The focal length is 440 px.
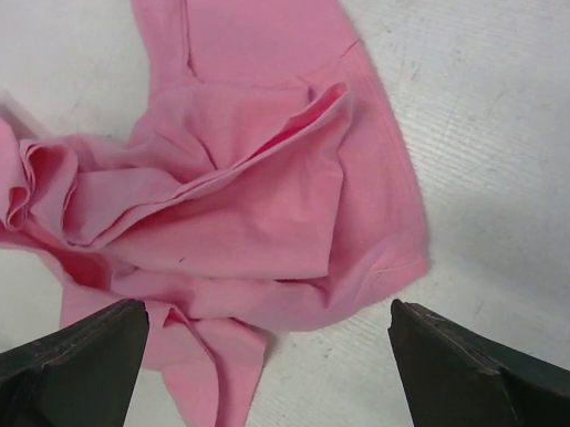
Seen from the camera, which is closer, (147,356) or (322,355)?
(322,355)

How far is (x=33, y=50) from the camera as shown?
15.59 inches

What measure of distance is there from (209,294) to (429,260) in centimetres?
14.1

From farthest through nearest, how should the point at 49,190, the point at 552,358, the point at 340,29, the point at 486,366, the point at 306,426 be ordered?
1. the point at 49,190
2. the point at 306,426
3. the point at 340,29
4. the point at 552,358
5. the point at 486,366

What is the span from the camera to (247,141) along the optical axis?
0.301m

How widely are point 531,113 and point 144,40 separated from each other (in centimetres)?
27.1

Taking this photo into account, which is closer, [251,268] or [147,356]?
[251,268]

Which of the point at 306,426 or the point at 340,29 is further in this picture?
the point at 306,426

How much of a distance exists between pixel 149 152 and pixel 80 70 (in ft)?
0.440

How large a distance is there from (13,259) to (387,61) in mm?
391

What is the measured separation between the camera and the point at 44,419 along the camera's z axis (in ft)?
0.251

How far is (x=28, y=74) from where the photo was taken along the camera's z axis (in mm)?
401

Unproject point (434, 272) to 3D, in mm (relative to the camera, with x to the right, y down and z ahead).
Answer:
(92, 37, 271)

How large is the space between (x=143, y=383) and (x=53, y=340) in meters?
0.304

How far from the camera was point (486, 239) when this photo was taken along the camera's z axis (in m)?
0.259

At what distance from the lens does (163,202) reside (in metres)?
0.264

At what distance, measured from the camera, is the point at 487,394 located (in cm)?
8.0

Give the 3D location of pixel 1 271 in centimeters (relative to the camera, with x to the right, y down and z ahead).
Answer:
(-29.0, 5.9, 43.0)

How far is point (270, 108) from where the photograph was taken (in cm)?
29.2

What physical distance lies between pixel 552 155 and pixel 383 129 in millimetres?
94

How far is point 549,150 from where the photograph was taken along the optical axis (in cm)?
24.5

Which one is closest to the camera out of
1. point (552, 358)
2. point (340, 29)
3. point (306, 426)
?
point (552, 358)

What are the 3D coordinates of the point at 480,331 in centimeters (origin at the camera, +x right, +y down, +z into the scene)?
(11.8, 7.1, 26.2)
